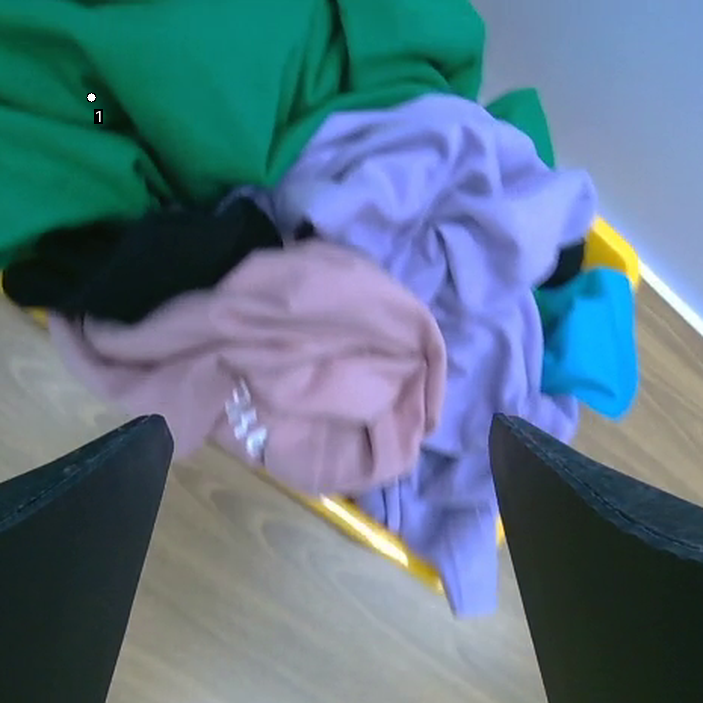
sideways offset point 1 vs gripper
9 cm left or so.
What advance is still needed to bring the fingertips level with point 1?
Around 14 cm forward.
